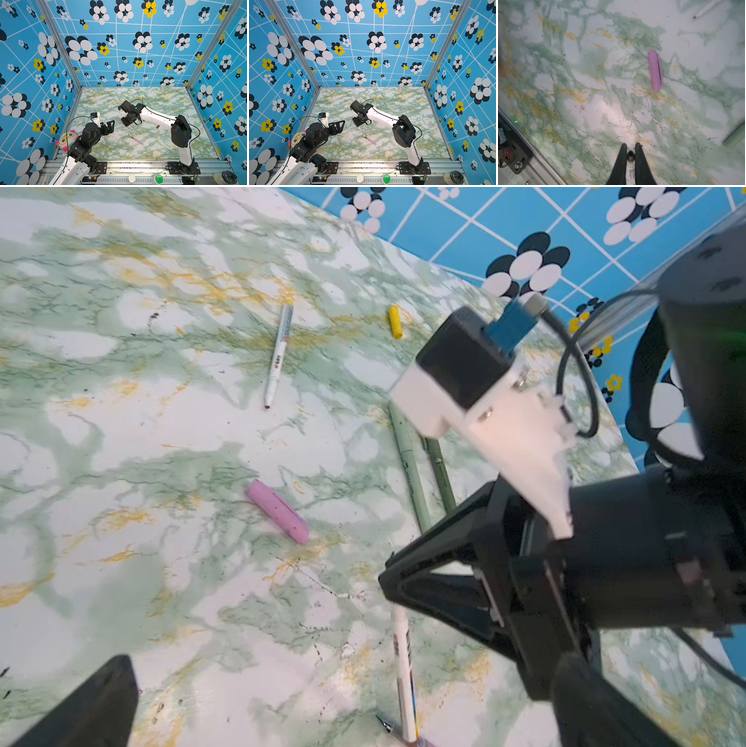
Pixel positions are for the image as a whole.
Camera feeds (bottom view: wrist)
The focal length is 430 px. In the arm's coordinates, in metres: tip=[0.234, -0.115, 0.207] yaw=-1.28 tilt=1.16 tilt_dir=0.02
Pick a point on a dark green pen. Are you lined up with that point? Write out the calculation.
Dark green pen: pixel (440, 474)
Where the gripper would land, going straight down: (148, 724)
Gap right in the image ≈ 0.234 m
Gap up in the image ≈ 0.207 m
Image right, in the arm's axes = (cos(yaw), sin(yaw)) = (cos(-1.28), sin(-1.28)) = (0.287, -0.958)
Image up, in the arm's axes = (-sin(yaw), cos(yaw)) = (0.958, 0.287)
Move = gap right * image right + gap up * image up = 0.234 * (0.287, -0.958) + 0.207 * (0.958, 0.287) = (0.265, -0.165) m
New position = tip + move = (0.234, -0.115) + (0.265, -0.165) = (0.499, -0.280) m
Length of the move = sqrt(0.265^2 + (-0.165)^2) = 0.312 m
Lined up (within 0.02 m)? 0.312 >= 0.02, so no
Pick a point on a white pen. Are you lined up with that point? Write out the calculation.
White pen: pixel (404, 673)
Where the gripper would land, going straight down: (148, 724)
Gap right in the image ≈ 0.155 m
Gap up in the image ≈ 0.030 m
Image right, in the arm's axes = (cos(yaw), sin(yaw)) = (cos(-1.28), sin(-1.28)) = (0.287, -0.958)
Image up, in the arm's axes = (-sin(yaw), cos(yaw)) = (0.958, 0.287)
Move = gap right * image right + gap up * image up = 0.155 * (0.287, -0.958) + 0.030 * (0.958, 0.287) = (0.073, -0.140) m
New position = tip + move = (0.234, -0.115) + (0.073, -0.140) = (0.307, -0.255) m
Length of the move = sqrt(0.073^2 + (-0.140)^2) = 0.158 m
Lined up (within 0.02 m)? 0.158 >= 0.02, so no
